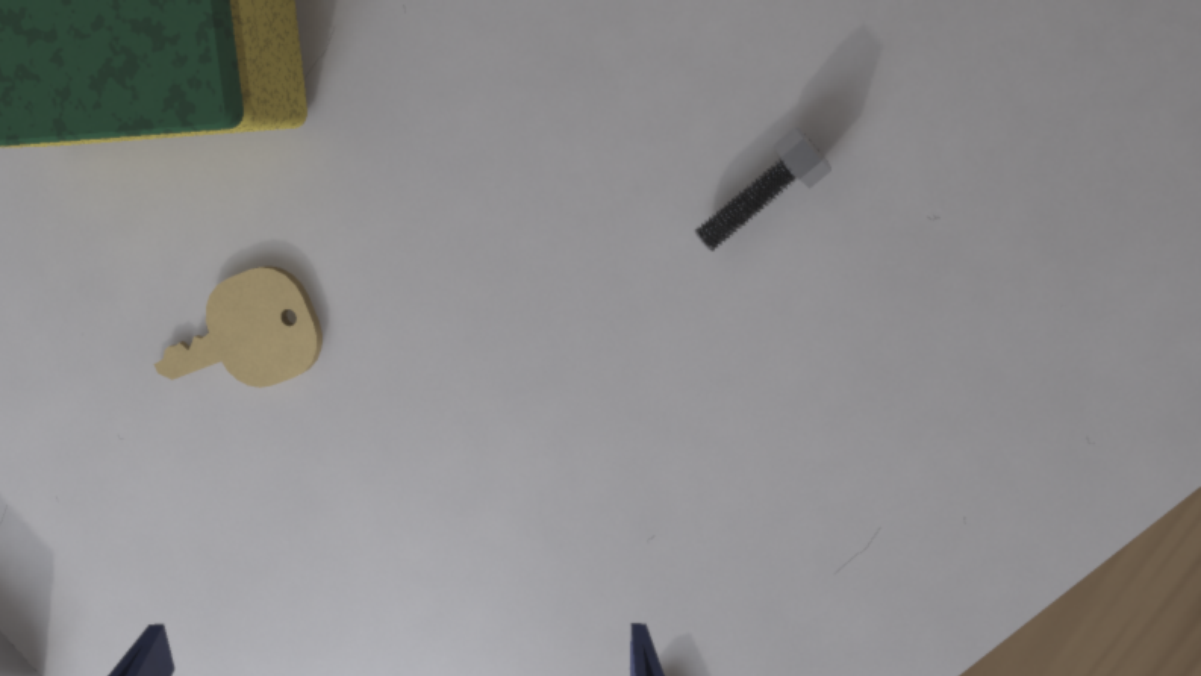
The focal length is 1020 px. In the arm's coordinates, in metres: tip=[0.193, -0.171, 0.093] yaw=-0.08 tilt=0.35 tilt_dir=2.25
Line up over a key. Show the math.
Key: pixel (253, 331)
Where the gripper would land: (526, 492)
Error right in the picture ≈ -0.064 m
Error up in the picture ≈ 0.035 m
Picture right, in the arm's axes = (cos(yaw), sin(yaw)) = (cos(-0.08), sin(-0.08)) = (0.997, -0.080)
Picture up, in the arm's axes = (-sin(yaw), cos(yaw)) = (0.080, 0.997)
Move = error right × picture right + error up × picture up = -0.064 × (0.997, -0.080) + 0.035 × (0.080, 0.997) = (-0.061, 0.040) m
Target = tip + move = (0.193, -0.171) + (-0.061, 0.040) = (0.132, -0.131) m
Distance to move = √((-0.061)² + 0.040²) = 0.073 m
Already lined up (within 0.02 m)? 0.073 ≥ 0.02, so no
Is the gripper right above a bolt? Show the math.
Bolt: pixel (767, 188)
Where the gripper would land: (526, 492)
Error right in the picture ≈ 0.051 m
Error up in the picture ≈ 0.067 m
Picture right, in the arm's axes = (cos(yaw), sin(yaw)) = (cos(-0.08), sin(-0.08)) = (0.997, -0.080)
Picture up, in the arm's axes = (-sin(yaw), cos(yaw)) = (0.080, 0.997)
Move = error right × picture right + error up × picture up = 0.051 × (0.997, -0.080) + 0.067 × (0.080, 0.997) = (0.056, 0.063) m
Target = tip + move = (0.193, -0.171) + (0.056, 0.063) = (0.249, -0.108) m
Distance to move = √(0.056² + 0.063²) = 0.084 m
Lined up (within 0.02 m)? 0.084 ≥ 0.02, so no
